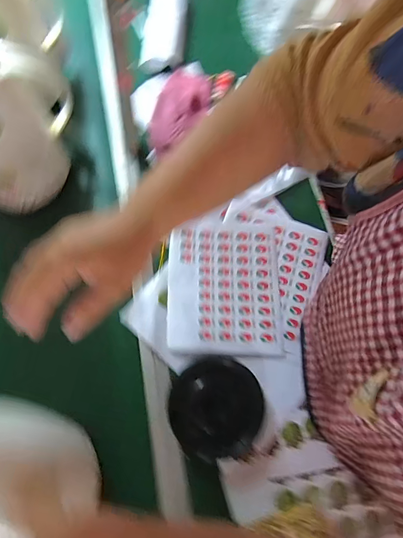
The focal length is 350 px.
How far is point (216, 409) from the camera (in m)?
0.52
